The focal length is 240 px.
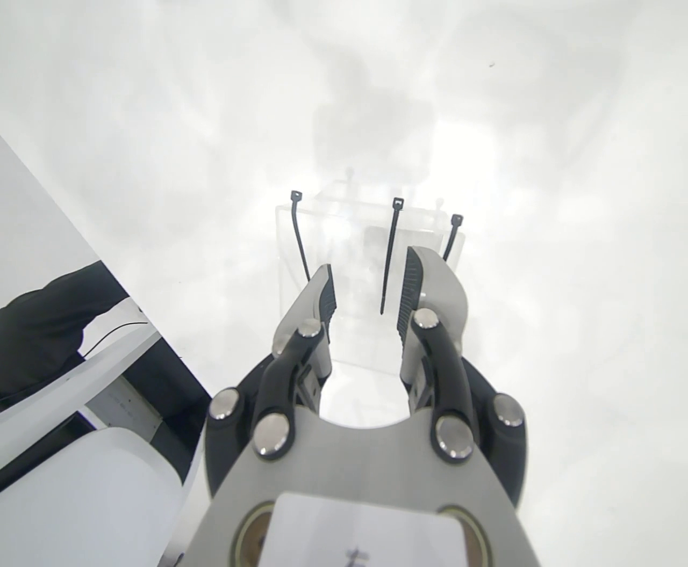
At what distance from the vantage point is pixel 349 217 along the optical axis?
15.9cm

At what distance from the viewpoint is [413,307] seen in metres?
0.096

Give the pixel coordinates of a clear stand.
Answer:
(344,252)

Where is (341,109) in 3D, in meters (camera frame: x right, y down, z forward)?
(-0.014, -0.089, 0.137)

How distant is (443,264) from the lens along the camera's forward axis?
0.102 metres

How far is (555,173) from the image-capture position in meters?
0.128

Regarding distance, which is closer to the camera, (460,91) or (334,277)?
(460,91)

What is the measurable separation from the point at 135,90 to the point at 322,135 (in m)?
0.129

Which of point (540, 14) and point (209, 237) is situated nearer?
point (540, 14)

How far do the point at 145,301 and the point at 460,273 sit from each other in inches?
11.10

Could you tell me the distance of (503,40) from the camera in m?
0.113

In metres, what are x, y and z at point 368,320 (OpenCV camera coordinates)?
(0.003, 0.043, 0.187)

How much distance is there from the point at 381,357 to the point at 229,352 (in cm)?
15.1

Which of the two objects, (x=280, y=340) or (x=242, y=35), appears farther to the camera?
(x=242, y=35)

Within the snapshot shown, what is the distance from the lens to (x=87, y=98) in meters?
0.163

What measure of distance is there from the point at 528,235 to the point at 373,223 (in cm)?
9.3

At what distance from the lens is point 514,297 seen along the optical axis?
157 mm

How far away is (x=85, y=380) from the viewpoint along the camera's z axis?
1.040 feet
